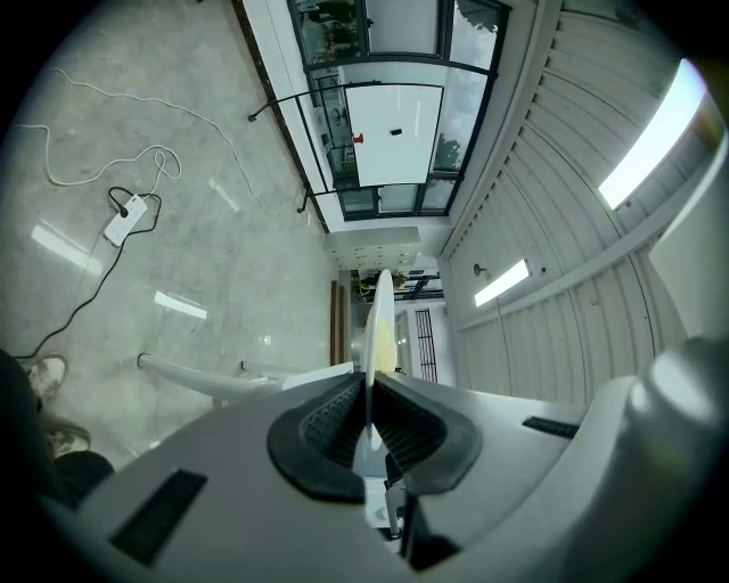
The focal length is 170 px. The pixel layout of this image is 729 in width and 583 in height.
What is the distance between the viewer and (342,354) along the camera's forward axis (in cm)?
326.8

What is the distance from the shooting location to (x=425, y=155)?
1621 millimetres

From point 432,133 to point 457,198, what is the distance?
1787mm

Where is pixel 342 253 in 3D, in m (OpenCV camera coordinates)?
(-0.470, -0.686, 3.247)

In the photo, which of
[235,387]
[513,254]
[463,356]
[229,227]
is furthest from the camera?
[463,356]

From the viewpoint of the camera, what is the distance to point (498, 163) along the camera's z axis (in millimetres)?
1744

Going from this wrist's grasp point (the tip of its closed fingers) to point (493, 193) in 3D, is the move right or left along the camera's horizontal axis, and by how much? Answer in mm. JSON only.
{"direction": "right", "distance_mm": 1958}

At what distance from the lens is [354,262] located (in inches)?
140.71

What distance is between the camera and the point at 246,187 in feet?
3.53

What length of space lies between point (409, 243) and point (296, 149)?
2.32 metres

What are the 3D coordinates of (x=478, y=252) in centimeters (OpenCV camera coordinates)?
(205.7, -67.5, 280.2)

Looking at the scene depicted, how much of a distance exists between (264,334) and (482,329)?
3.36 m

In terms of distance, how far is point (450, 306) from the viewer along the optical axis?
375.2 cm

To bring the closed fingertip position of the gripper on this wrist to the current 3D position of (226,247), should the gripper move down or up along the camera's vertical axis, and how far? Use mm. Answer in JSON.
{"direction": "up", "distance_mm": 325}

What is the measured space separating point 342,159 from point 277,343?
8.975 ft

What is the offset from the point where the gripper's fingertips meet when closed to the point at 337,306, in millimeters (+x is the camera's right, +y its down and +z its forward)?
(-598, 312, 3348)

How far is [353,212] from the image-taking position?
3.33 m

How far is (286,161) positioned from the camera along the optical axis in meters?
1.67

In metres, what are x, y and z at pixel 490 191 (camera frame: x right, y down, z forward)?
(1.972, -1.554, 2.186)

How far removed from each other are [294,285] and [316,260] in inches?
34.24

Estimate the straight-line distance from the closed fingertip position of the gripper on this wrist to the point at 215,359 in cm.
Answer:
116.5

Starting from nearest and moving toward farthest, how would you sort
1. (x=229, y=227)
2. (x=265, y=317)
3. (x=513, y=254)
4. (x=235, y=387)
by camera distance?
(x=235, y=387) < (x=229, y=227) < (x=265, y=317) < (x=513, y=254)

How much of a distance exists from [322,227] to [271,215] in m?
1.72

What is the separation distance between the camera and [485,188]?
7.153ft

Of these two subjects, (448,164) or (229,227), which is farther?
(448,164)

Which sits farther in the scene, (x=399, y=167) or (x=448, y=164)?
(x=448, y=164)

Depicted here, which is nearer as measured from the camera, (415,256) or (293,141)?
(293,141)
